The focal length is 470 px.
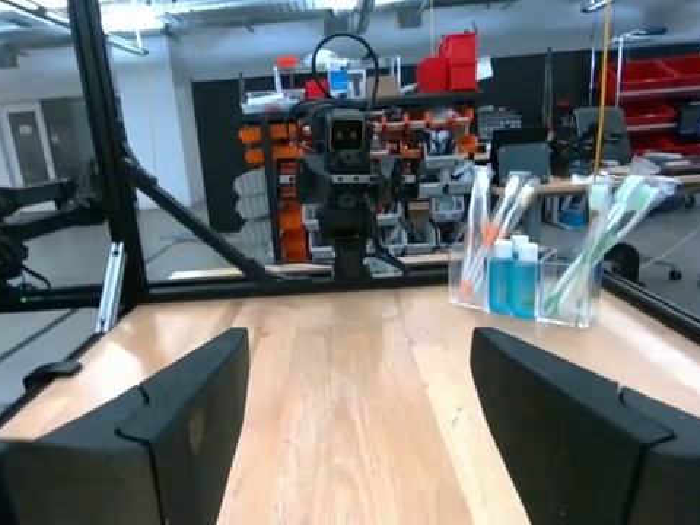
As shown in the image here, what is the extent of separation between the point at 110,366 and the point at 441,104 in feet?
6.47

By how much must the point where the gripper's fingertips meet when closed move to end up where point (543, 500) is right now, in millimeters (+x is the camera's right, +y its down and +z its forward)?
(30, 21, -28)

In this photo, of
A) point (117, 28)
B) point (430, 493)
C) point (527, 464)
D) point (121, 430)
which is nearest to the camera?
point (121, 430)

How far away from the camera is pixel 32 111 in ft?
14.19

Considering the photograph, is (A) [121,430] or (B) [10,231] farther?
(B) [10,231]

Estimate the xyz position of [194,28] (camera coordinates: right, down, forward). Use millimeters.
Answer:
(-1459, -2190, 4293)

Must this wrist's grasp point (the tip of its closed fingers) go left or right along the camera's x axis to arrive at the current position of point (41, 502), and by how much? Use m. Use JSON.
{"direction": "left", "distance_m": 0.028}

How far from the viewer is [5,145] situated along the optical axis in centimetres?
433.9

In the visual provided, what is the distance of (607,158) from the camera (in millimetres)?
2733

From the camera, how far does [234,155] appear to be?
3725 millimetres

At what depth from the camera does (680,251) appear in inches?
135.67

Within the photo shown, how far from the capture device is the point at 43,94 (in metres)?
4.31

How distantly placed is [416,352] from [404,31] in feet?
15.15

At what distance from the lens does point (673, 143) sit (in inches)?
154.84

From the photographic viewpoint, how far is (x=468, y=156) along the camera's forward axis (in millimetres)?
2233

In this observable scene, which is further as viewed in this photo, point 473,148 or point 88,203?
point 473,148

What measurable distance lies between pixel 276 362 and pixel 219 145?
136.89 inches

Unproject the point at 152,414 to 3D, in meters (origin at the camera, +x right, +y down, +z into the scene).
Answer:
(-0.027, 0.021, 0.063)

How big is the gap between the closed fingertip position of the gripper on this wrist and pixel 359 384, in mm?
382

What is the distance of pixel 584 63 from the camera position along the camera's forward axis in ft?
13.81

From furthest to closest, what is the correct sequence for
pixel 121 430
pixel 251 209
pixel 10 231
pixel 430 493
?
pixel 251 209 > pixel 10 231 > pixel 430 493 > pixel 121 430

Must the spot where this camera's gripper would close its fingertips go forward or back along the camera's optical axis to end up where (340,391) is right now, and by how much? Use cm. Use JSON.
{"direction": "forward", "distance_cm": 35.7}

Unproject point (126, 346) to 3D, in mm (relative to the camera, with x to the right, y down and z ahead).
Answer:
(-291, 109, 589)

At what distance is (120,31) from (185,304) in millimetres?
4516

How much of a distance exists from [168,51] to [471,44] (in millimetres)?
3219

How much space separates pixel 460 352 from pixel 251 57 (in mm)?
4413

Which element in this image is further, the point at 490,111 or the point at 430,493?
the point at 490,111
